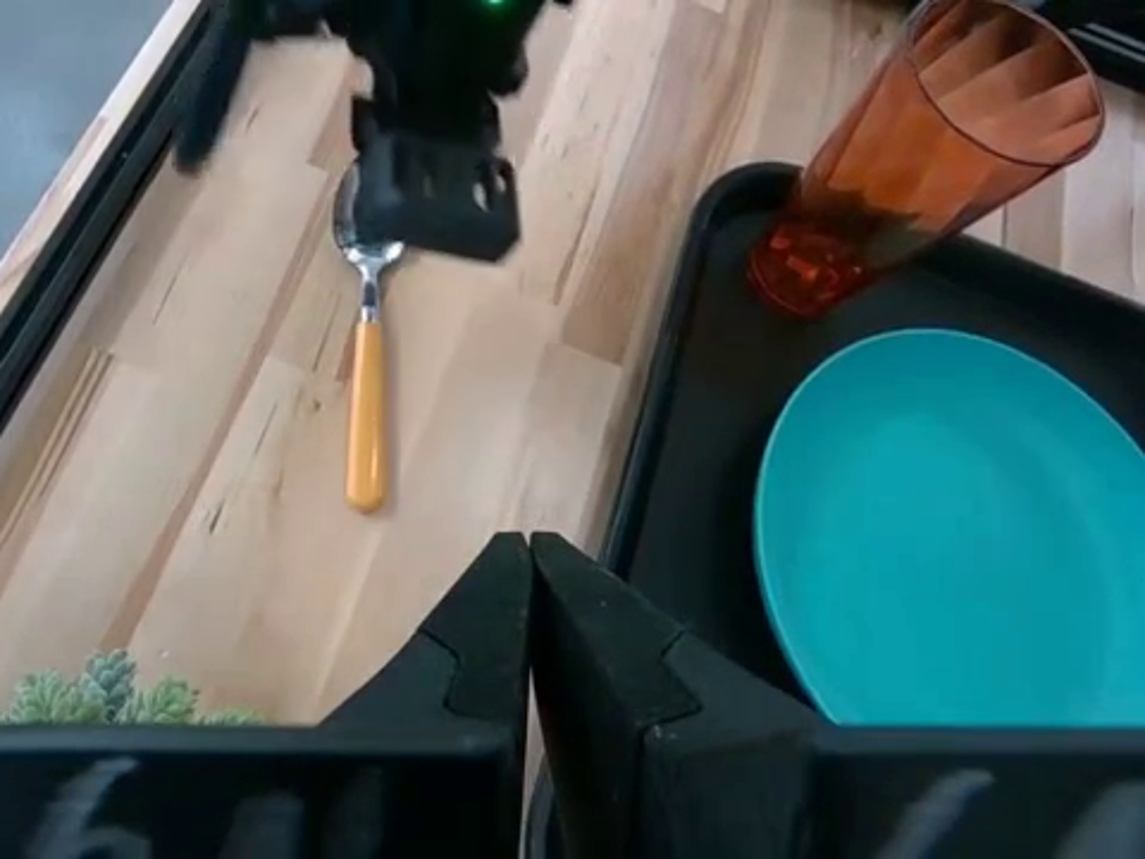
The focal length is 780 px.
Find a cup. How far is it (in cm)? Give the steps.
Location: (921, 163)
Edge pixels: (868, 86), (955, 231)
Size in the image = sqrt((955 - 868)^2 + (231 - 86)^2) = 169 px
Physical size: about 7.8 cm
Distance from the camera = focal length * physical size / size in the image = 780 * 7.8 / 169 = 36.0 cm
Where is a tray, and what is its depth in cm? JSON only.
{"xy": [735, 354], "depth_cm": 44.0}
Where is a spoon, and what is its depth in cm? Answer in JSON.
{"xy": [366, 478], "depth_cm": 38.0}
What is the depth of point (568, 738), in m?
0.082
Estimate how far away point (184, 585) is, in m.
0.352
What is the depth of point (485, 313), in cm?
42.3
